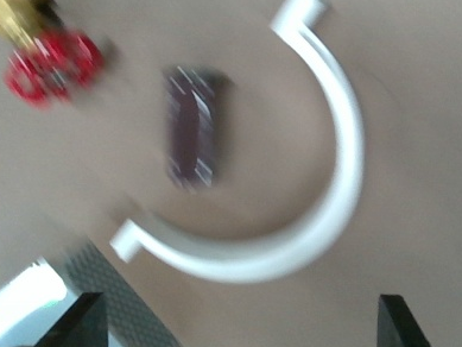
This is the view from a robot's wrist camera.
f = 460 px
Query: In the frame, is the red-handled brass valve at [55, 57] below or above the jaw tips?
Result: above
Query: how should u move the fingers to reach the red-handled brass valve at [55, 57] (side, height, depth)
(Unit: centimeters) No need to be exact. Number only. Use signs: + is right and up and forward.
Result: (-10, 10, 8)
